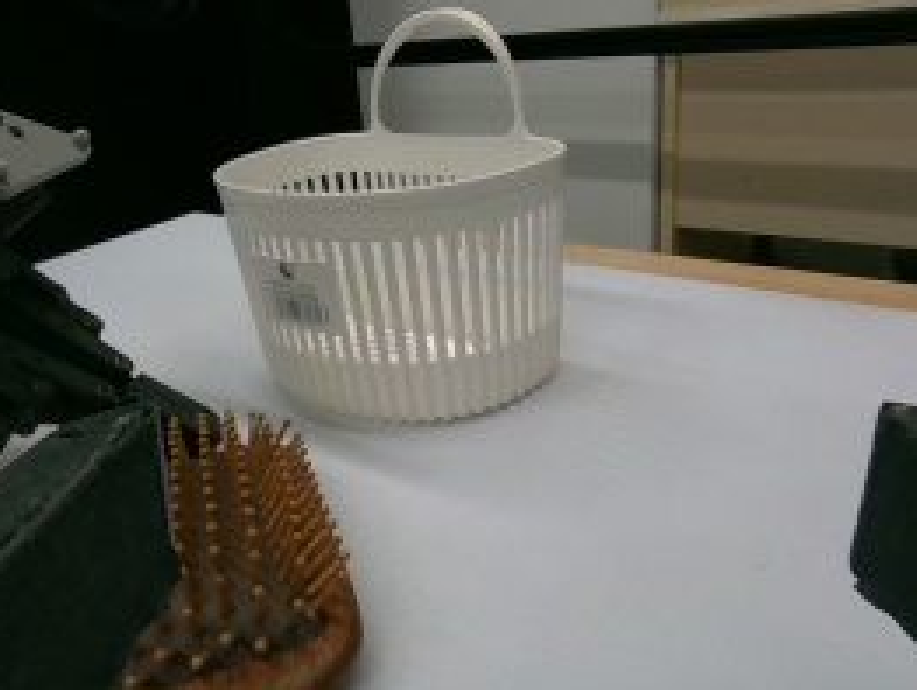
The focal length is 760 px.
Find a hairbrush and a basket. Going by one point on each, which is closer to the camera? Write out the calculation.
Hairbrush: pixel (246, 572), depth ≈ 20.6 cm
Basket: pixel (404, 295), depth ≈ 29.6 cm
Depths: 20.6 < 29.6
Closer to the camera: hairbrush
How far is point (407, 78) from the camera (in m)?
1.720
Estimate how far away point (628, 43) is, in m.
1.116
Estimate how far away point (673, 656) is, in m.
0.202
